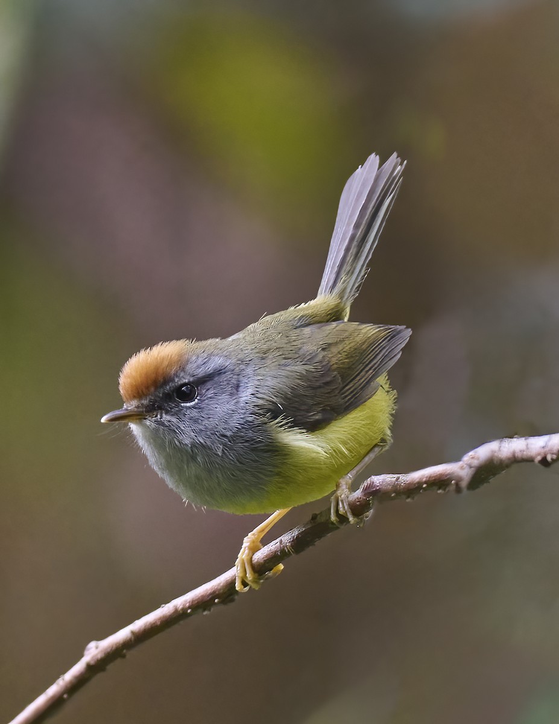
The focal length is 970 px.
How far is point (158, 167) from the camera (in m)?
0.283
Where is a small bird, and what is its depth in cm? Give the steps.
Pixel: (275, 388)
Edge pixels: (192, 501), (402, 164)
Span in pixels = √((402 - 192)² + (501 - 164)²) = 397 px
Actual span ≈ 9.4 cm
Distance = focal length · actual span / span in pixels = 970 · 9.4 / 397 = 23.0 cm
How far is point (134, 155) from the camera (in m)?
0.286
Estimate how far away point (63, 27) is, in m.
0.286
